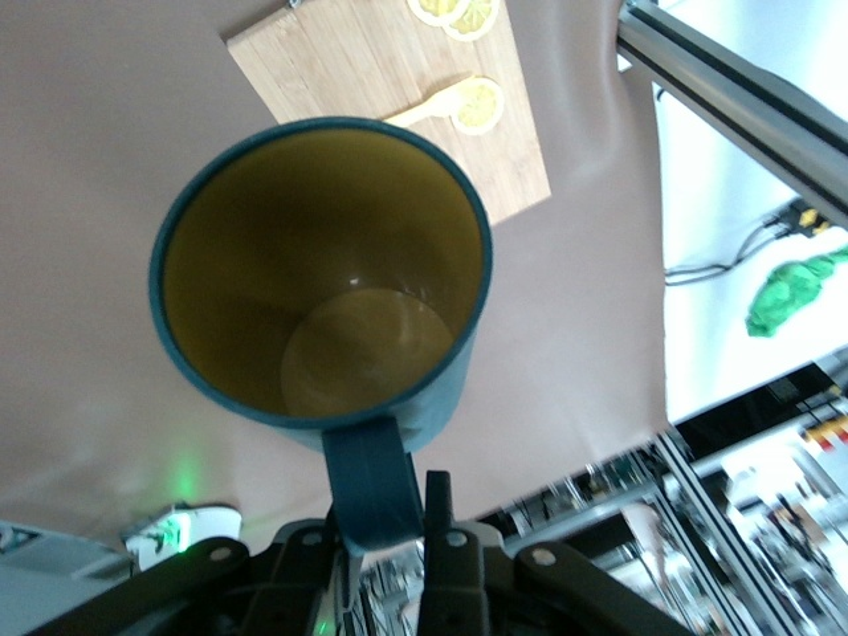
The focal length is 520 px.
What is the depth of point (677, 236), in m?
0.83
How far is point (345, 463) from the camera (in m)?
0.12
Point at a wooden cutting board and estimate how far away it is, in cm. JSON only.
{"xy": [361, 58], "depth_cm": 46.7}
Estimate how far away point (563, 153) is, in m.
0.63
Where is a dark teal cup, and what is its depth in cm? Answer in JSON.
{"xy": [322, 261], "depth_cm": 18.8}
